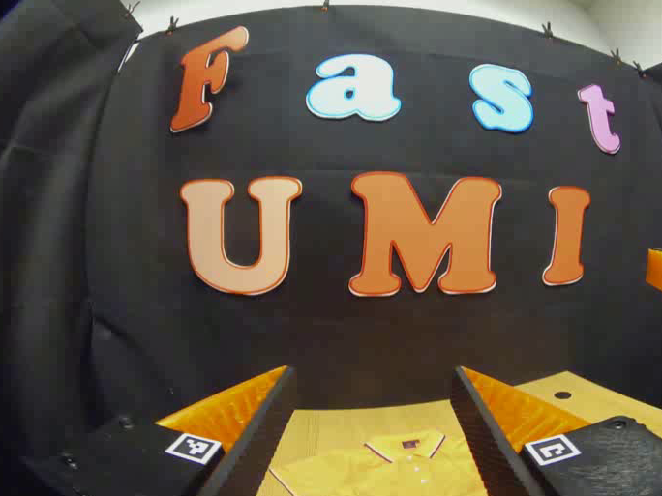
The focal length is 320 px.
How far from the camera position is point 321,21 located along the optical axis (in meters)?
0.702

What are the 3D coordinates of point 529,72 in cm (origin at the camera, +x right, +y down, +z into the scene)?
(56.6, -59.5, 63.4)

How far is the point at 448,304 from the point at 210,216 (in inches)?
25.32

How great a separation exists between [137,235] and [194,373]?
1.530ft

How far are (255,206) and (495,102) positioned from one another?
69.9cm

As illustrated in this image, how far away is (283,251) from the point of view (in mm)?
727

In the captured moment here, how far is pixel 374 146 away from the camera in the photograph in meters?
0.699

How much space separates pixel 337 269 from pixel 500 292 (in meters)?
0.417

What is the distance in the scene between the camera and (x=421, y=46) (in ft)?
2.210

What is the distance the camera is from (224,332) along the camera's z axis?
761mm

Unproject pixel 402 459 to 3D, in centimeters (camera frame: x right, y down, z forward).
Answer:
(12.3, 49.3, 47.9)

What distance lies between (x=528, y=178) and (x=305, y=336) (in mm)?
735

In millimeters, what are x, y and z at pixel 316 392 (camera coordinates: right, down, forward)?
(-50, 437, 749)

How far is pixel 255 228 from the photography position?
28.90 inches

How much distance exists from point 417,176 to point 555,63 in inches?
27.16

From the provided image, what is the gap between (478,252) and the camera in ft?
2.231

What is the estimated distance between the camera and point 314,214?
721mm

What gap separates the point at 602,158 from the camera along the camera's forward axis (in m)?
0.622
